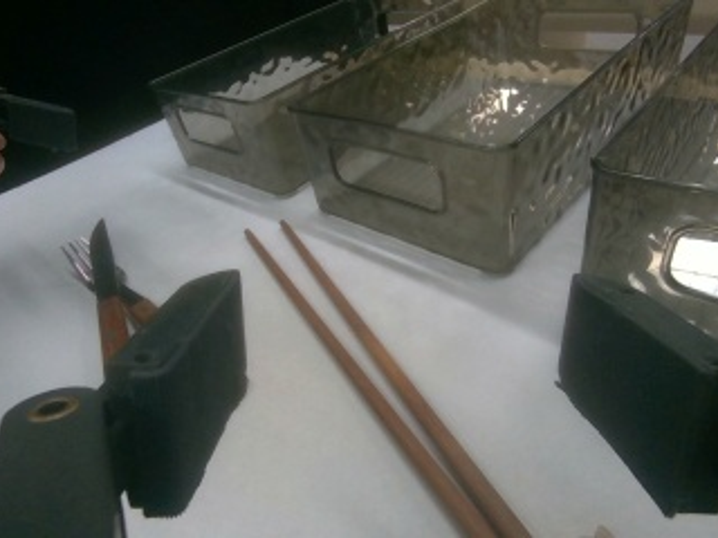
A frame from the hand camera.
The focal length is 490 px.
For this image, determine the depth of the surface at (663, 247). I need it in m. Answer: Approximately 0.185 m.
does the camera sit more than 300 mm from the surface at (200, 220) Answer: yes
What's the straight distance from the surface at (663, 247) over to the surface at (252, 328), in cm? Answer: I get 19.6 cm.
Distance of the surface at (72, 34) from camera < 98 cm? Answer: yes
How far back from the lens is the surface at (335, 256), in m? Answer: I'd say 0.303 m.
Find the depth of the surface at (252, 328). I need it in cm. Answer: I'd estimate 26.6 cm.
